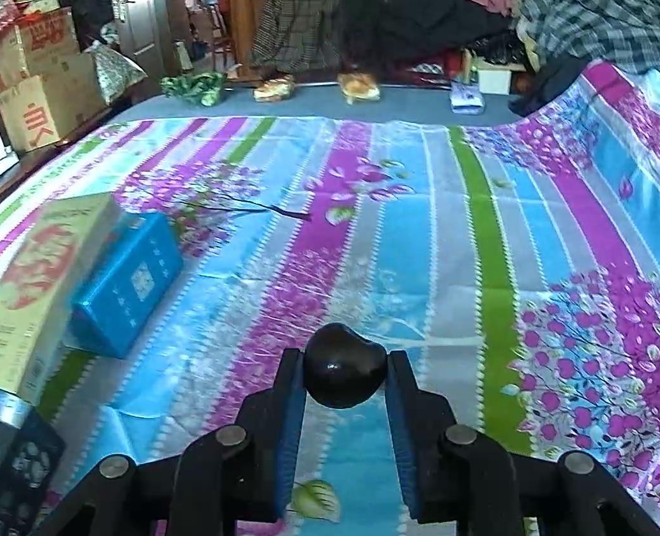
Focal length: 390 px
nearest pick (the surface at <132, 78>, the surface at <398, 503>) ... the surface at <398, 503>
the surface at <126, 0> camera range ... 163.9cm
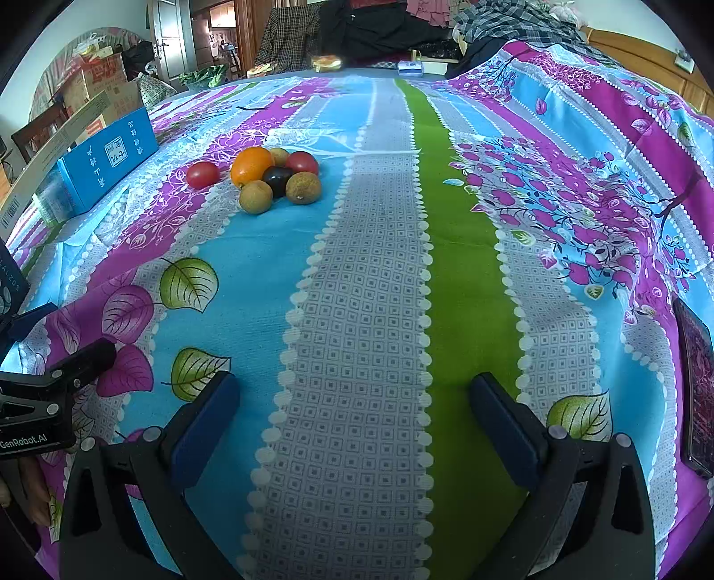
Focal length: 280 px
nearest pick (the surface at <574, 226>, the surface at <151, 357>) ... the surface at <151, 357>
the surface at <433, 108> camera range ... 35.8cm
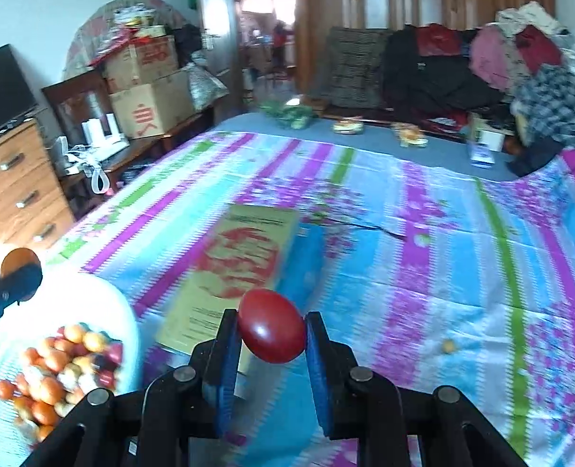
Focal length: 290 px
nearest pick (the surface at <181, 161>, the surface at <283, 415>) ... the surface at <283, 415>
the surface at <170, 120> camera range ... 154.0cm
